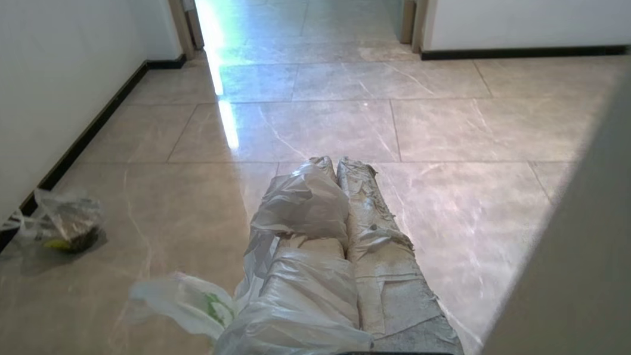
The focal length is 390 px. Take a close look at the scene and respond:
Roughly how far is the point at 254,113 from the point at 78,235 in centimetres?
78.9

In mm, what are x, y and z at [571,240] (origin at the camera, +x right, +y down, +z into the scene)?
(168, 42, 257)

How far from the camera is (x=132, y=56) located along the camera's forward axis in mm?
1780

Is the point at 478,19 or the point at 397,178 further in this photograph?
the point at 478,19

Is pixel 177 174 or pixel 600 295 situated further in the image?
pixel 177 174

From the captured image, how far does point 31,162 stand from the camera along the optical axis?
46.33 inches

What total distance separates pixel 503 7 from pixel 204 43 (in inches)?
58.60

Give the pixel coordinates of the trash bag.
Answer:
(294, 310)

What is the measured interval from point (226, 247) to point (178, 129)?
2.179 feet

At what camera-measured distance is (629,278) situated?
0.206 metres

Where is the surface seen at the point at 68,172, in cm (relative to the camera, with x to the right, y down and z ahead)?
(-86.6, -1.7, 131.1)

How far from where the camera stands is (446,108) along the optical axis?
149.1 cm

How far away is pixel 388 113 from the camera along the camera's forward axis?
4.896ft

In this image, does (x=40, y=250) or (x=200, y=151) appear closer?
(x=40, y=250)

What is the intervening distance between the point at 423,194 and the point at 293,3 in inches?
77.22

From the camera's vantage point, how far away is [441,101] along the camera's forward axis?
1531 mm

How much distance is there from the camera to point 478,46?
1.797m

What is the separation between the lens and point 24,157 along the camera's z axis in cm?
115.1
